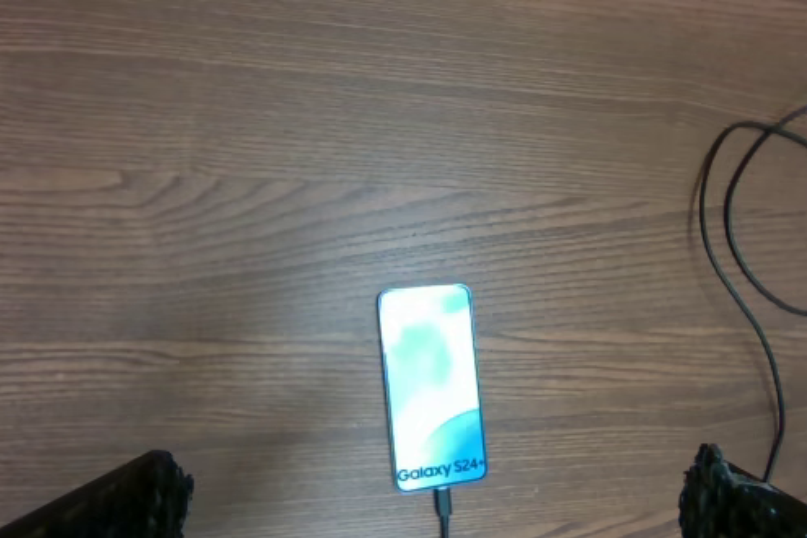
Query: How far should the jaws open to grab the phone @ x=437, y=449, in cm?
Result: 7.4
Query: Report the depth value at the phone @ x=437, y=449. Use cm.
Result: 41.8
